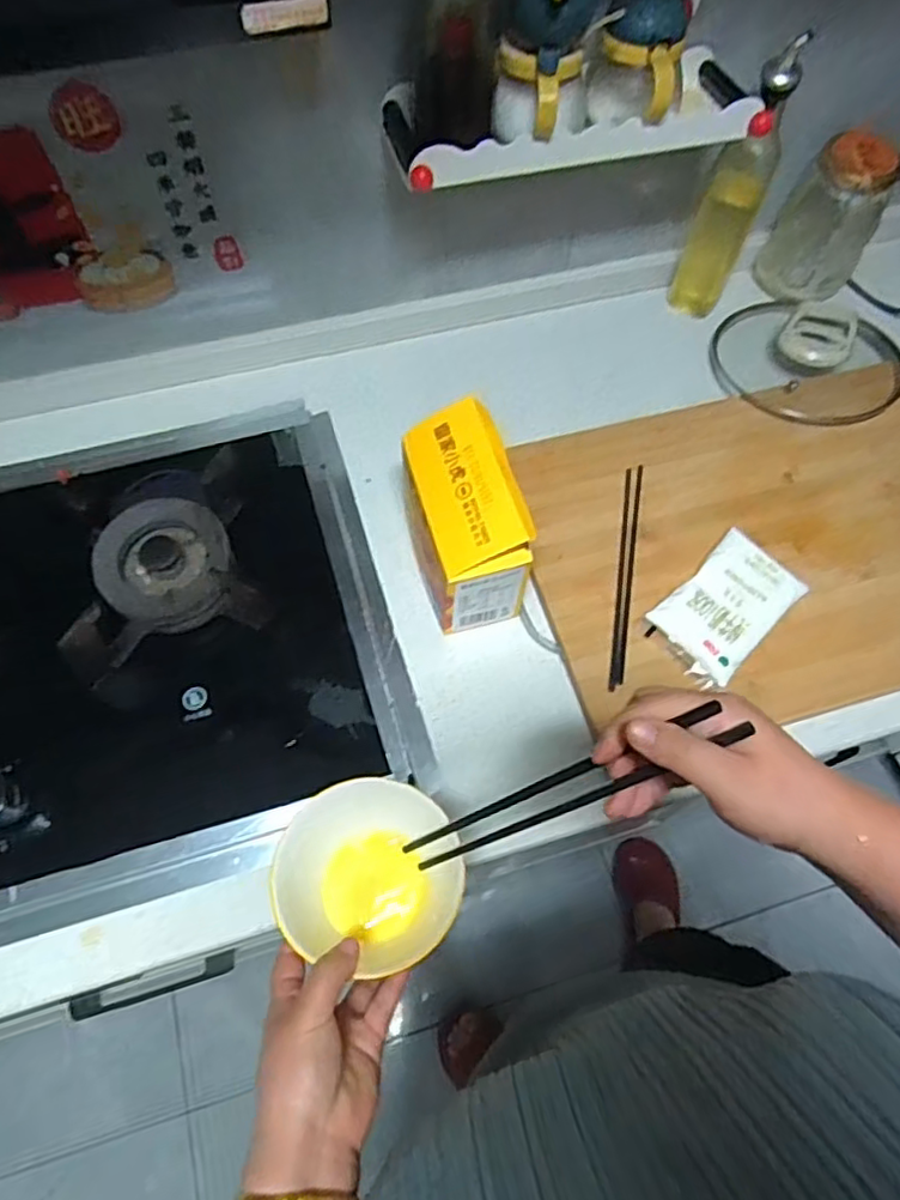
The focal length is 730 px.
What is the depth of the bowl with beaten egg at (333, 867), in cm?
49.2
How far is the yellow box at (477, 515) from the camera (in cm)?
65.7
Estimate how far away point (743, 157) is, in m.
0.742
